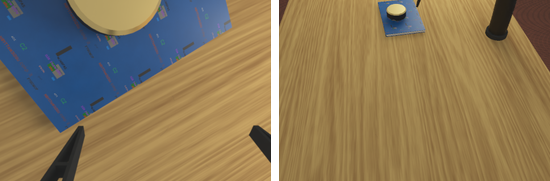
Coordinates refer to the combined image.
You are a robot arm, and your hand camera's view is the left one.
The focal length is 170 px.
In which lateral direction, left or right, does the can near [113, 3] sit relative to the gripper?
left
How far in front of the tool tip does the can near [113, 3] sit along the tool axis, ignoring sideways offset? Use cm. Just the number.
7.6
